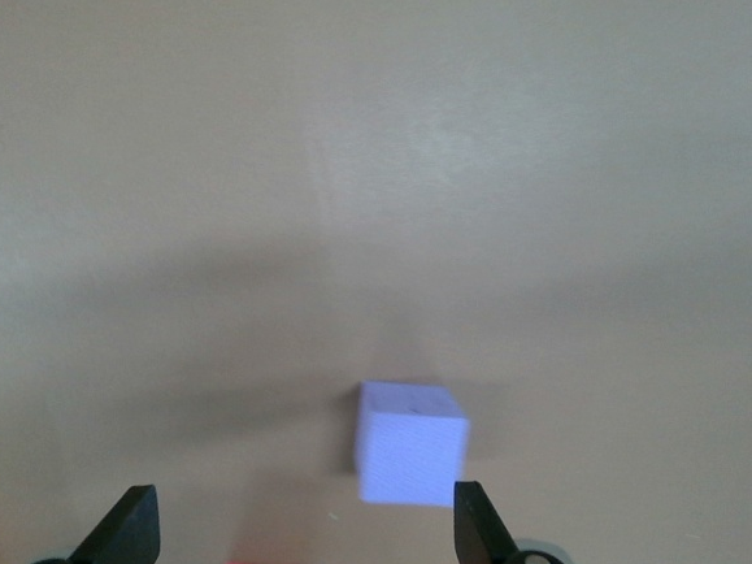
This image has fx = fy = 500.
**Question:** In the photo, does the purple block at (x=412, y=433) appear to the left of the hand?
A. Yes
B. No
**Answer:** B

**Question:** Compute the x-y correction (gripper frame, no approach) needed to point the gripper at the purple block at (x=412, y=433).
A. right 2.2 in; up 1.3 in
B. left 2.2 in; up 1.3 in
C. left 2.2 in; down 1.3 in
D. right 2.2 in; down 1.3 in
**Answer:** D

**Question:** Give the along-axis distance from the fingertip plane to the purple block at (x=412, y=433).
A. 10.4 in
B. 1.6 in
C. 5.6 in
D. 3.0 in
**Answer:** C

